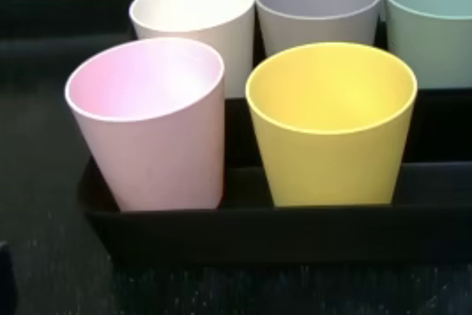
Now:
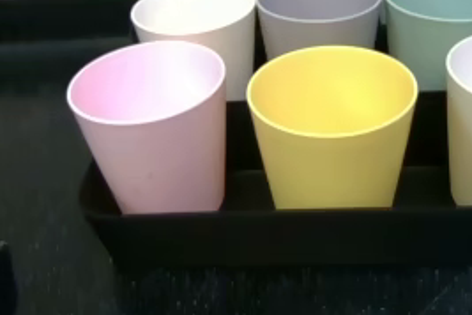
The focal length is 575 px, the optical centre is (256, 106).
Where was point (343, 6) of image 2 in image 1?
[343, 3]
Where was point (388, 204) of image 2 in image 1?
[387, 201]
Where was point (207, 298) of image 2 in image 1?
[206, 295]
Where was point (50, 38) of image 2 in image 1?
[48, 35]
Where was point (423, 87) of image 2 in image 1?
[422, 84]
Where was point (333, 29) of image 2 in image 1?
[332, 26]
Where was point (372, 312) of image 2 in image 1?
[370, 310]
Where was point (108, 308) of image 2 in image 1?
[106, 306]
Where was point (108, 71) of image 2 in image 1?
[106, 68]
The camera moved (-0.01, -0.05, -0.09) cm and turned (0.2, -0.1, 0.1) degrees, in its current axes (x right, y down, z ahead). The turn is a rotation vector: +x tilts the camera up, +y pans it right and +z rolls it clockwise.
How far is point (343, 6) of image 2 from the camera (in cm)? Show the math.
Same point in image 1: (343, 3)
Lens distortion: small
Without the rotation = (343, 3) rotated by (-0.2, 0.1, -0.1) degrees = (344, 5)
Parallax in x = 344 - 343 = 1 px, too small to triangulate
Estimated depth ~ 37.3 cm
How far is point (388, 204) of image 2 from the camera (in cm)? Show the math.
Same point in image 1: (387, 201)
Lens distortion: small
Without the rotation = (387, 201) rotated by (-0.2, 0.1, -0.1) degrees = (388, 203)
Parallax in y = 203 - 204 = -1 px, too small to triangulate
Estimated depth ~ 27.0 cm
